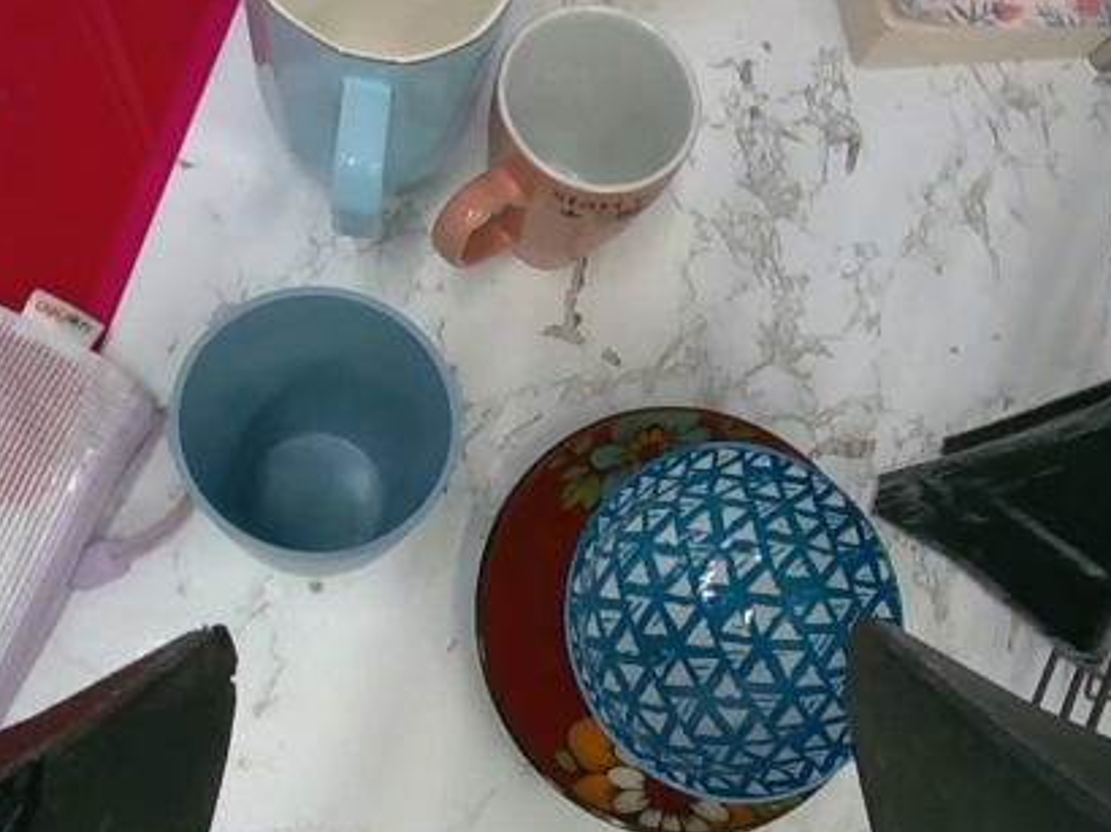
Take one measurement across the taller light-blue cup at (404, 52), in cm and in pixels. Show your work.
Physical size ≈ 7.7 cm
Opposite edges: (253, 52), (494, 52)
Apparent size = 494 - 253 = 241 px
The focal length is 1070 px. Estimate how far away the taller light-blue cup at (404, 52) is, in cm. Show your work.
Depth = focal length · physical size / apparent size = 1070 · 7.7 / 241 = 34.2 cm
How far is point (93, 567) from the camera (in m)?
0.366
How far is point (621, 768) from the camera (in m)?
0.385
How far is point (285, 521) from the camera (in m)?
0.385
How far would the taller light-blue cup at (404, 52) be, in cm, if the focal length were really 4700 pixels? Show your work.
Depth = focal length · physical size / apparent size = 4700 · 7.7 / 241 = 150.2 cm
